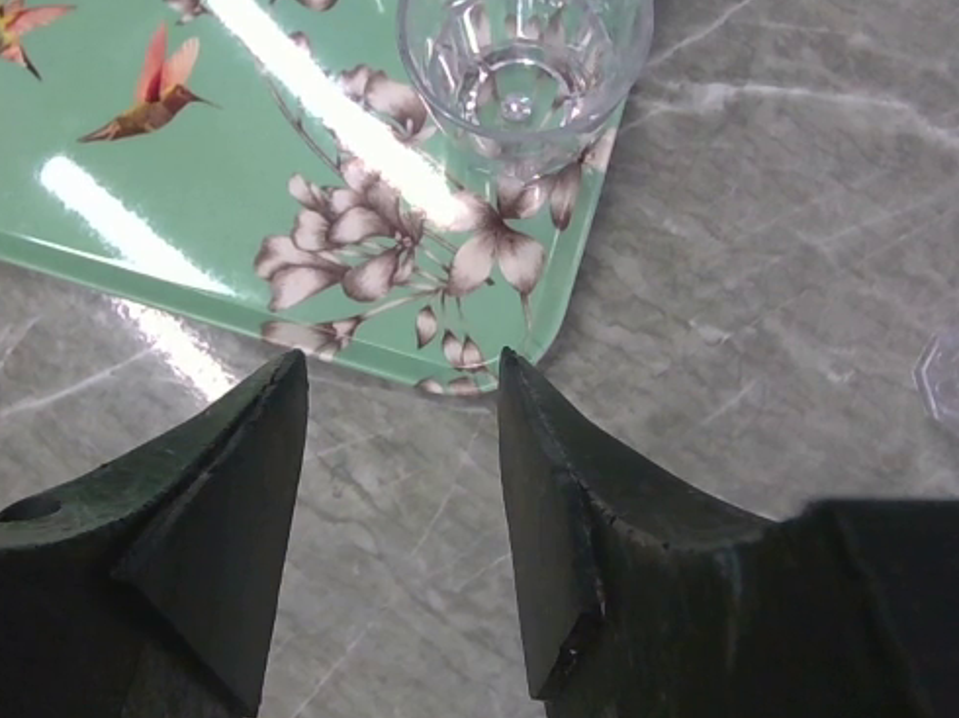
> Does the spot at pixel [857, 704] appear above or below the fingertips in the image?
In the image, the spot at pixel [857, 704] is below the fingertips.
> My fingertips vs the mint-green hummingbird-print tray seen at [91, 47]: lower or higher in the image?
In the image, the fingertips appear lower than the mint-green hummingbird-print tray seen at [91, 47].
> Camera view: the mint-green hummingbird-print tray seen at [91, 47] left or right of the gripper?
Should be left.
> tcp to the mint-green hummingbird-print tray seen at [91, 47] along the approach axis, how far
The mint-green hummingbird-print tray seen at [91, 47]: 238 millimetres.
